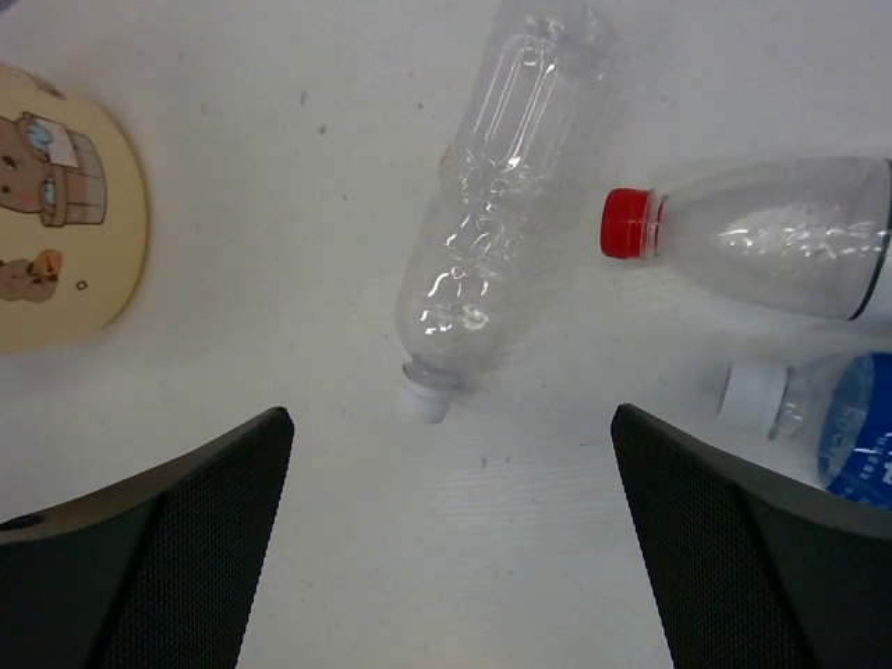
- From the gripper's fingertips, what is the position of the blue label, in inches? Axes: x right, y down, z forward.
= (5.8, 0.7, 1.9)
- Output the position of the bottle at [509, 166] minus the position of the fingertips, along camera axes x right, y down, z forward, in inches.
= (1.2, -4.5, 6.0)
